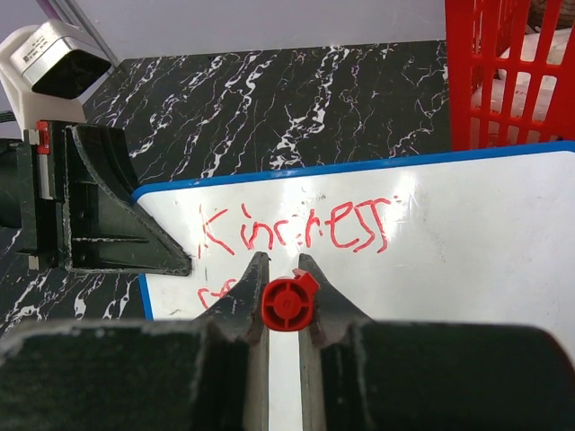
Looking at this photo, what's the depth of the surface at column 73, row 214? Tell me briefly.
Its depth is about 0.230 m.
Depth check: is the surface at column 100, row 315 in front of the surface at column 212, row 88 from the camera's point of view? (Y/N)
Y
From this vantage point, how far off is the surface at column 169, row 369? Tell me briefly.
0.032 m, roughly.
